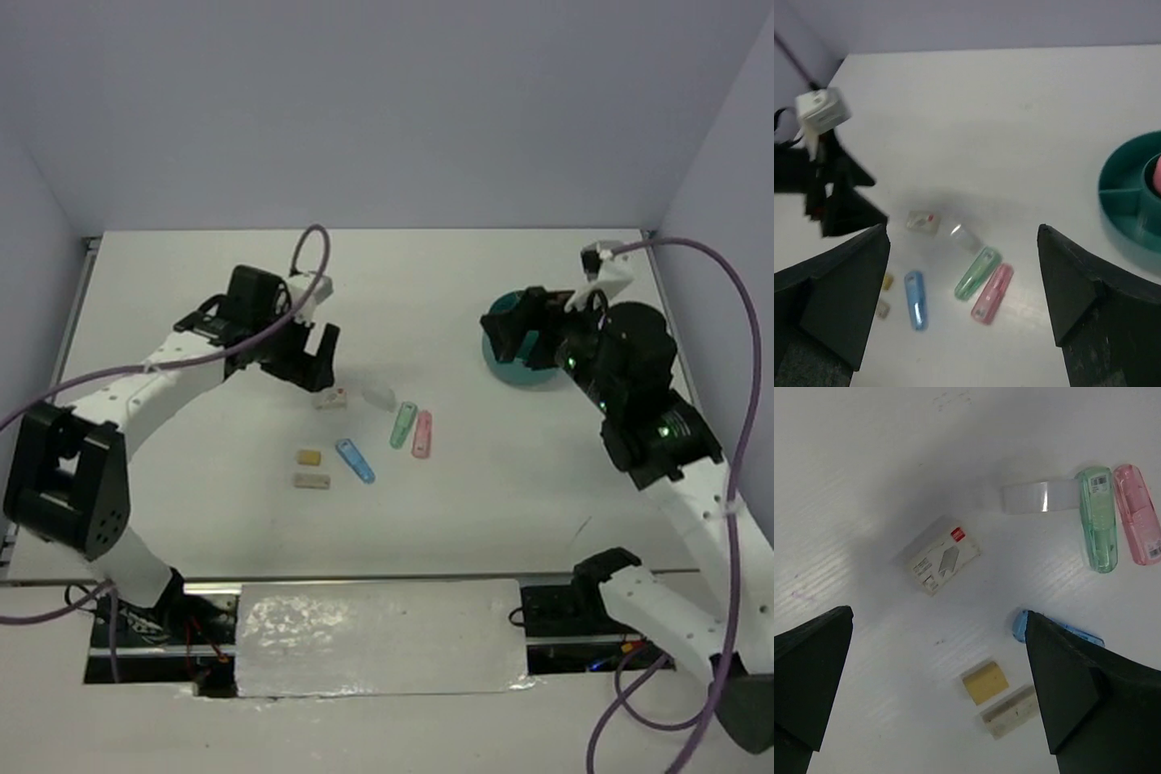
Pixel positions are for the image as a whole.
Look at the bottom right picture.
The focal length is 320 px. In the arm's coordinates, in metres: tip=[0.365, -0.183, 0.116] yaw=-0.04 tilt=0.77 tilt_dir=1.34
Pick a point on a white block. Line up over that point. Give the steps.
White block: at (938, 556)
Where the gripper would land: (920, 590)
Gap right in the picture ≈ 0.013 m
Gap up in the picture ≈ 0.025 m
Picture right, in the arm's axes = (cos(yaw), sin(yaw)) = (cos(-0.04), sin(-0.04)) = (0.999, -0.040)
Picture up, in the arm's axes = (-sin(yaw), cos(yaw)) = (0.040, 0.999)
Move = gap right × picture right + gap up × picture up = 0.013 × (0.999, -0.040) + 0.025 × (0.040, 0.999) = (0.014, 0.024) m
New position = tip + move = (0.365, -0.183) + (0.014, 0.024) = (0.379, -0.159) m
Length of the move = √(0.014² + 0.024²) = 0.028 m
Lined up already (within 0.02 m)? 0.028 ≥ 0.02, so no
